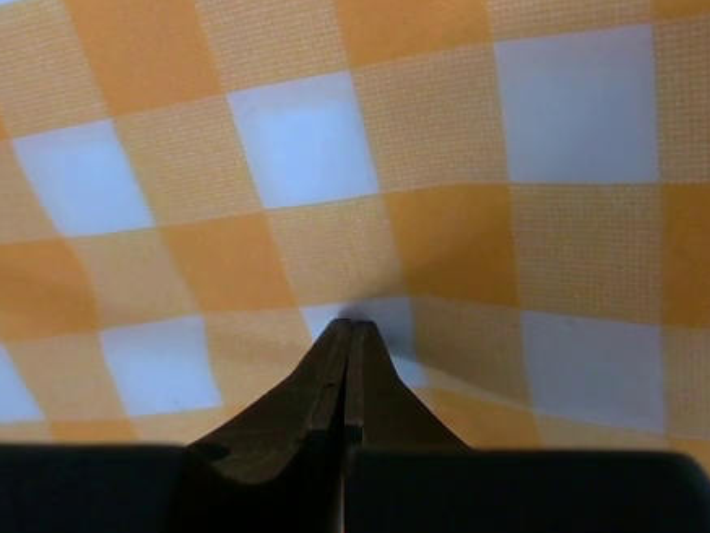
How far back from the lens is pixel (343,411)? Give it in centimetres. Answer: about 9.6 cm
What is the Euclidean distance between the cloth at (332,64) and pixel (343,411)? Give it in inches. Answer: about 2.4 in
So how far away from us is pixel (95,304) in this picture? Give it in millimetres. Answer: about 159 mm
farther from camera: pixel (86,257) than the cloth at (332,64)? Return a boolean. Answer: true
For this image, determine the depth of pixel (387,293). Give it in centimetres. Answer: about 13.6 cm
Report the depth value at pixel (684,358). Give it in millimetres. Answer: about 116 mm
